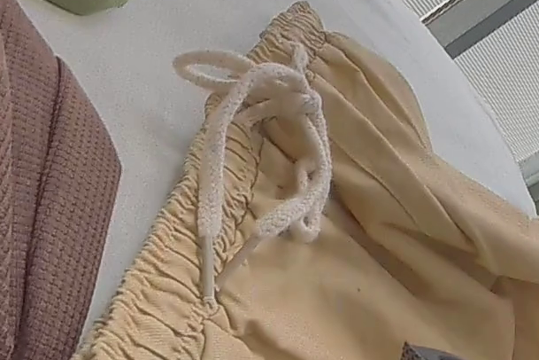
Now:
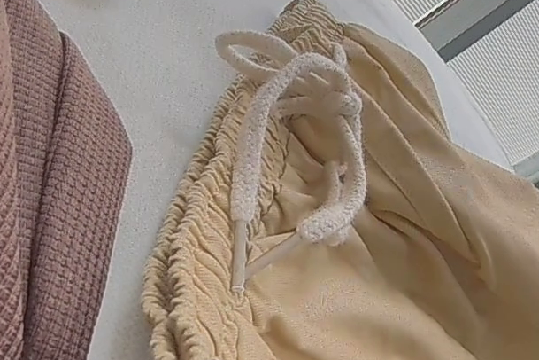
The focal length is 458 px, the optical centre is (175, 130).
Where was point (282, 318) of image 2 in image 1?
[259, 321]
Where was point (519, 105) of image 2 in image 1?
[529, 101]
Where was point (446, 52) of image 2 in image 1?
[454, 48]
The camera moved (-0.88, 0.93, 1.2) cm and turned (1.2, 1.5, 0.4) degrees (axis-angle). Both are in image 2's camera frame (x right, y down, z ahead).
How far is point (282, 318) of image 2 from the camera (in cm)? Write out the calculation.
In image 1: (259, 321)
Lens distortion: too large to triangulate
Estimated depth ≈ 12.4 cm
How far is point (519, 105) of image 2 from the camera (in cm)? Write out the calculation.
In image 1: (529, 101)
Lens distortion: too large to triangulate
Estimated depth ≈ 140.5 cm
